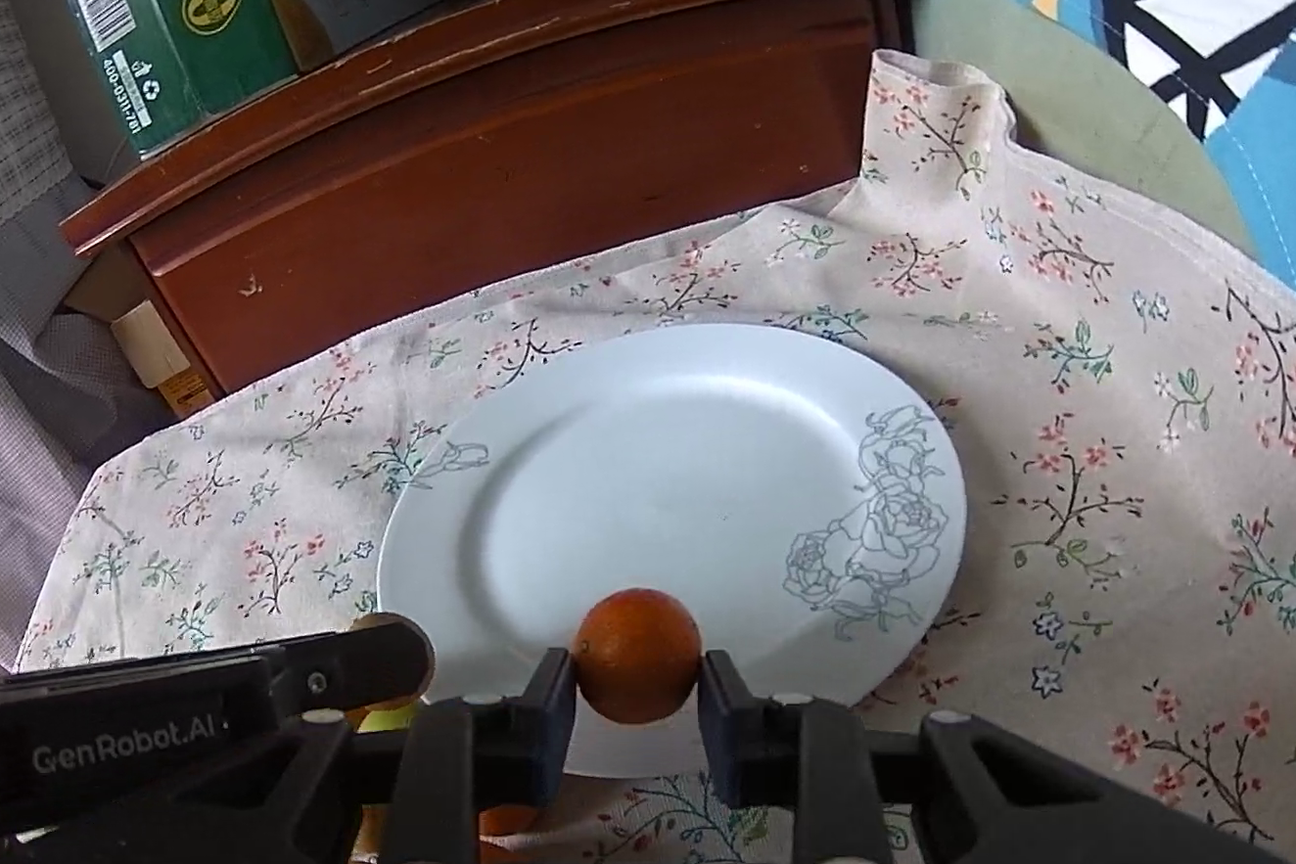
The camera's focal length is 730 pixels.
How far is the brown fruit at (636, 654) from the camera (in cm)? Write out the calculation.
True size ≈ 2.8 cm
Edge pixels: (636, 588), (636, 723)
Apparent size = 723 − 588 = 135 px
Depth = focal length × true size ÷ apparent size = 730 × 2.8 ÷ 135 = 15.1 cm
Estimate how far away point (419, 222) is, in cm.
36.0
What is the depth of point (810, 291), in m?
0.335
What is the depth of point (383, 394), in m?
0.365
